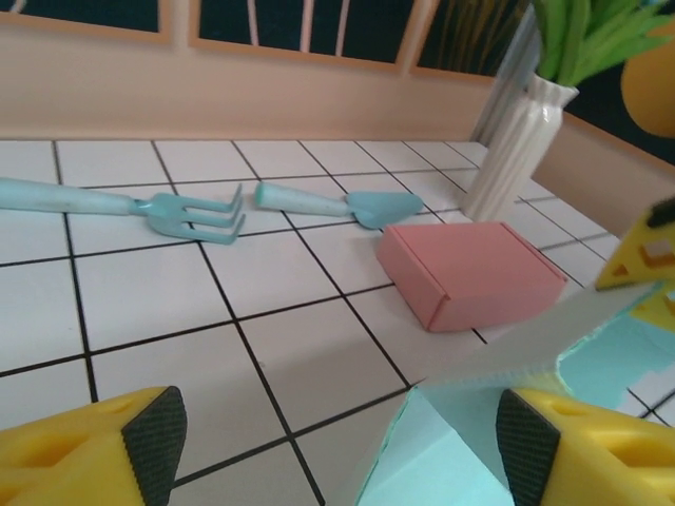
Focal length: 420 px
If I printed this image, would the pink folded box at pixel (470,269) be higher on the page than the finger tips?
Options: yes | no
yes
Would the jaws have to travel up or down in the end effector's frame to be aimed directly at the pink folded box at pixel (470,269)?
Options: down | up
down
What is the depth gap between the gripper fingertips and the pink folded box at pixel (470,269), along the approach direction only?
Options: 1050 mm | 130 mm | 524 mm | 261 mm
261 mm
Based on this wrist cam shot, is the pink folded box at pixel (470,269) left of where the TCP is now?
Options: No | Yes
No
